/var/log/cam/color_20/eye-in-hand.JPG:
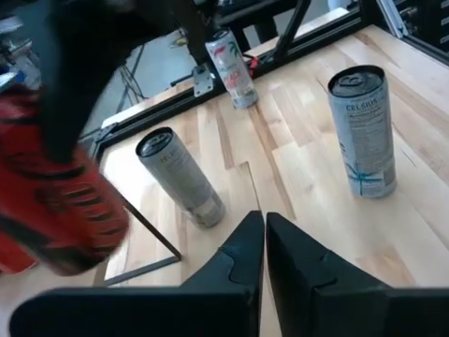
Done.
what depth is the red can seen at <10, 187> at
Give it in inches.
6.4 inches.

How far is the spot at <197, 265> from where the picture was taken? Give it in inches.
16.3 inches.

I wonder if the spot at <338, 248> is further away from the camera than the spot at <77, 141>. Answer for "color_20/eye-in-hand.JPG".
Yes.

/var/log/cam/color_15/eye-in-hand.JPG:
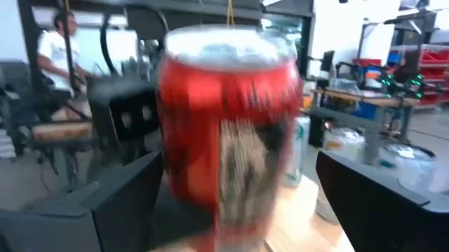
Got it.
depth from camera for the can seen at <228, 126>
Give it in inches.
3.2 inches.

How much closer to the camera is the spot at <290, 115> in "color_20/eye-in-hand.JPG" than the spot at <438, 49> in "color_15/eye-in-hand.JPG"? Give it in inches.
144.3 inches.

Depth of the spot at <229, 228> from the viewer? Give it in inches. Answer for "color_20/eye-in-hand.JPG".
17.2 inches.

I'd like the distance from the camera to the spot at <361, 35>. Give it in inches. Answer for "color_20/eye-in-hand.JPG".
26.0 inches.

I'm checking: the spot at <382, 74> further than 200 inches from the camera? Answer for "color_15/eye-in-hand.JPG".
No.

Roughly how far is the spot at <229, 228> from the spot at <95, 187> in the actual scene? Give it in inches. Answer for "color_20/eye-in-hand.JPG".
10.4 inches.

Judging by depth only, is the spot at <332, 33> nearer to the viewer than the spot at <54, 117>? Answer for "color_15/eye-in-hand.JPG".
No.

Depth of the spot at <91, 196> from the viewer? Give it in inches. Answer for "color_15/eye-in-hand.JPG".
2.5 inches.

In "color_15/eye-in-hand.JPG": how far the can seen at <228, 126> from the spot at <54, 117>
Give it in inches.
68.7 inches.

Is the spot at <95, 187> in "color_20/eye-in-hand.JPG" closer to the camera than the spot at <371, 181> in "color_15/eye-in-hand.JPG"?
No.

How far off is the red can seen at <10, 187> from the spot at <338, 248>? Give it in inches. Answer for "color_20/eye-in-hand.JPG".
12.5 inches.

